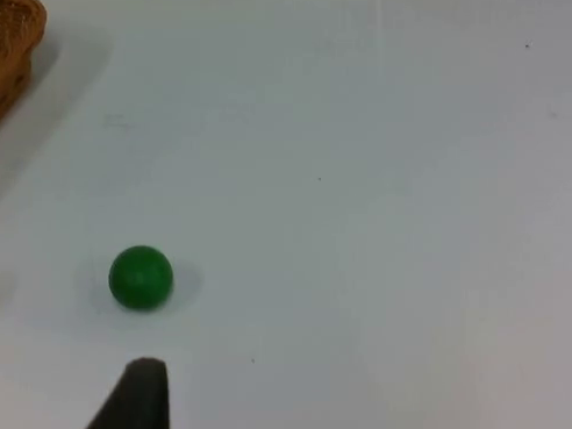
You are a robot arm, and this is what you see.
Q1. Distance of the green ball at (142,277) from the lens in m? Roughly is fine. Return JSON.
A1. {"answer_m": 0.47}

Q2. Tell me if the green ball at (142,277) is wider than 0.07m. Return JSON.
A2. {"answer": false}

